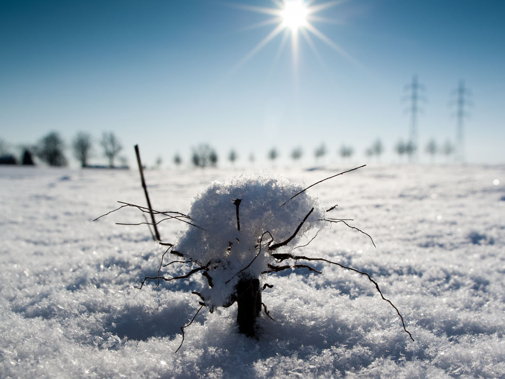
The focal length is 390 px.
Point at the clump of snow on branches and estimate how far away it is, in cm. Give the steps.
Position in the image: (252, 232)
Opposite edges: (196, 263), (302, 189)
Apparent span = √((302 - 196)² + (263 - 189)²) = 129 px
Actual span ≈ 8.4 cm
Distance from the camera = focal length · actual span / apparent span = 390 · 8.4 / 129 = 25.4 cm
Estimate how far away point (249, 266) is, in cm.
25.0
